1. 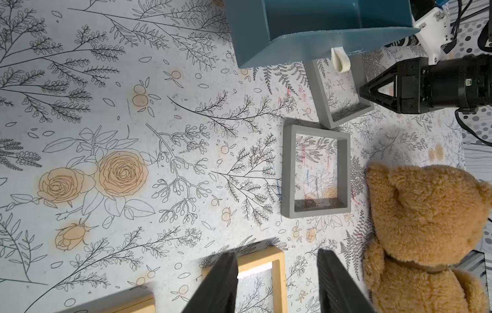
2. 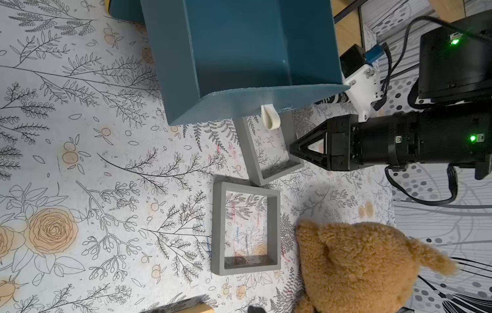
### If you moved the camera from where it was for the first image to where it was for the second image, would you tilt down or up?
up

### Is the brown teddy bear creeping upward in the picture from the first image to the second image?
no

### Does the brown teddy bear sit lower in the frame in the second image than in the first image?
yes

